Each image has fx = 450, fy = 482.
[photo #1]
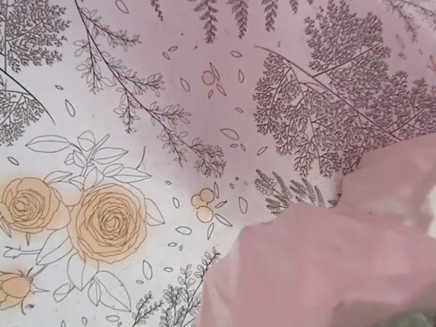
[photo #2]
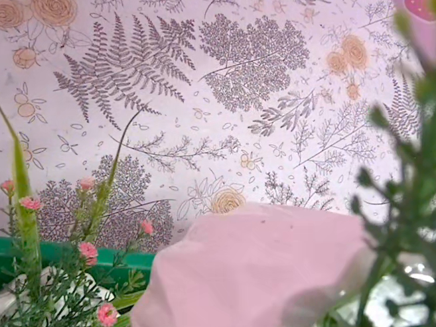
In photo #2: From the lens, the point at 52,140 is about thirty-seven centimetres away.
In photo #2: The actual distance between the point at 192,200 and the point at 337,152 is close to nineteen centimetres.
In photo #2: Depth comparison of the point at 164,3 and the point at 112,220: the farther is the point at 164,3.
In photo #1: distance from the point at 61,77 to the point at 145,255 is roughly ten centimetres
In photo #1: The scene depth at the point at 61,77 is twenty-three centimetres.
